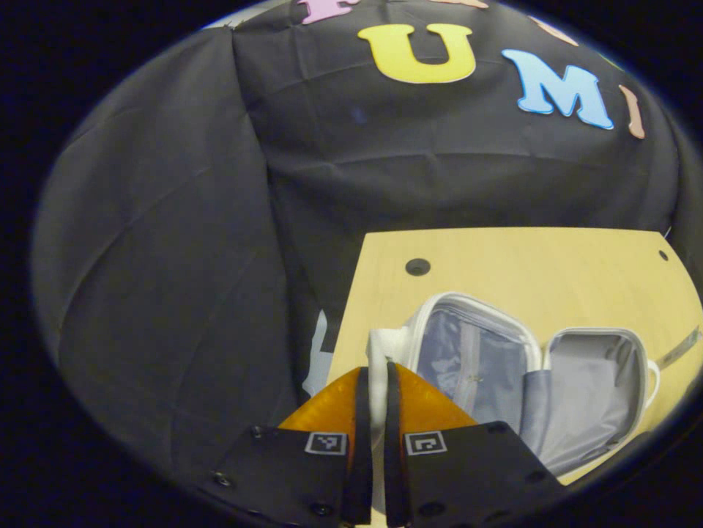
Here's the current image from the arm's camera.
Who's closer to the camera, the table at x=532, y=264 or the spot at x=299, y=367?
the table at x=532, y=264
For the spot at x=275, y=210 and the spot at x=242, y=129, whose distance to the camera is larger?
the spot at x=275, y=210
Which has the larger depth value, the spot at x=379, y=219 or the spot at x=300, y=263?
the spot at x=300, y=263
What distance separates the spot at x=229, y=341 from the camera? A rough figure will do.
72 cm
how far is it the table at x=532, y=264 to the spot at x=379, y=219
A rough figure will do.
60 cm
